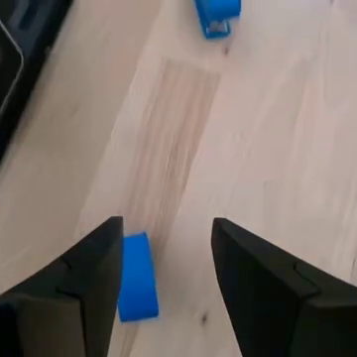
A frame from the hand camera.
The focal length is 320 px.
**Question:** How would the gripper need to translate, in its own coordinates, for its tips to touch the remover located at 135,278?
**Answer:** 0.5 inches left; 1.3 inches down; 0.7 inches forward.

